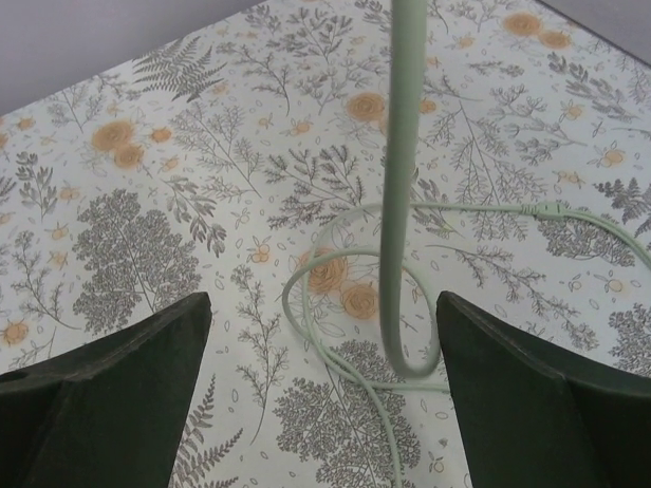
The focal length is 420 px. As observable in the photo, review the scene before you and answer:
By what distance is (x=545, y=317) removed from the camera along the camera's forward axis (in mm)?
283

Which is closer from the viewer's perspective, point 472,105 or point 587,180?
point 587,180

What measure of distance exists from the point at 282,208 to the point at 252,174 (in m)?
0.051

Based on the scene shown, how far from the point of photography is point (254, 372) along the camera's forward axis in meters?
0.288

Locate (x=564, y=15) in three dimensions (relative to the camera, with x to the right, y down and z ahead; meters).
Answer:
(0.268, -0.256, 0.462)

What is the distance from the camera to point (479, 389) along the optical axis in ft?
0.349

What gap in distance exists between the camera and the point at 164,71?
481 mm

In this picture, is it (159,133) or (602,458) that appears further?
(159,133)

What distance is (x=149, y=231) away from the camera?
14.27 inches

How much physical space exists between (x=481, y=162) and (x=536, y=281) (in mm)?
116

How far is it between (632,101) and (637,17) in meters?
0.107

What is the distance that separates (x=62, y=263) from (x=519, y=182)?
1.294ft

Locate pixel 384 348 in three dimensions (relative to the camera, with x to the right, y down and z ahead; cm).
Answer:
(4.0, 7.1, 28.3)

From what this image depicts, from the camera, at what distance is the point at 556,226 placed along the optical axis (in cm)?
31.8

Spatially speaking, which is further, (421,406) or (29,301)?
(29,301)

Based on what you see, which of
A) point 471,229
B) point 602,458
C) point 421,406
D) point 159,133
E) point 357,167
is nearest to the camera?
point 602,458

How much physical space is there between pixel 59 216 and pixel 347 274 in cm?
27.8

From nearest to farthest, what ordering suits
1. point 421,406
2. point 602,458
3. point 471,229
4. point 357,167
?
point 602,458 → point 421,406 → point 471,229 → point 357,167

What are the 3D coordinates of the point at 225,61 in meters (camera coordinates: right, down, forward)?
(-0.114, -0.208, 0.475)

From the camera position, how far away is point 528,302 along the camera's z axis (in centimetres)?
29.0

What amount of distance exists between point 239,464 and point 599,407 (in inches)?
9.82

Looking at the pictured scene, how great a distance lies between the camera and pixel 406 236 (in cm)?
32.9

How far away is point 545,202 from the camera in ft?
1.082
